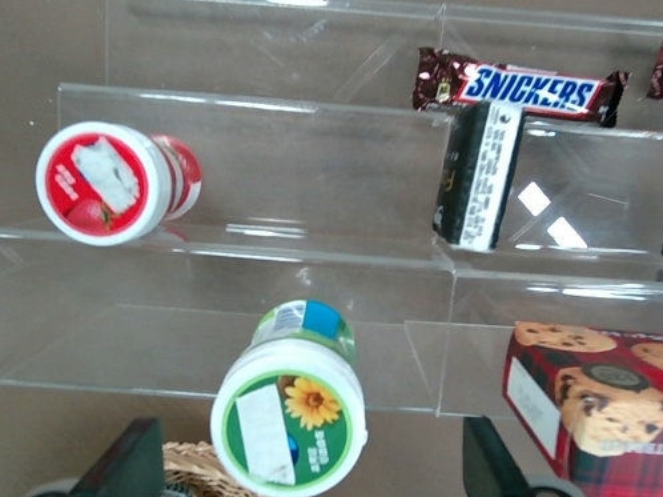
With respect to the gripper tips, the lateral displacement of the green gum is 1 cm left.
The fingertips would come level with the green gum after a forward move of 2 cm.
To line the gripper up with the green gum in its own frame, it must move 1 cm down.
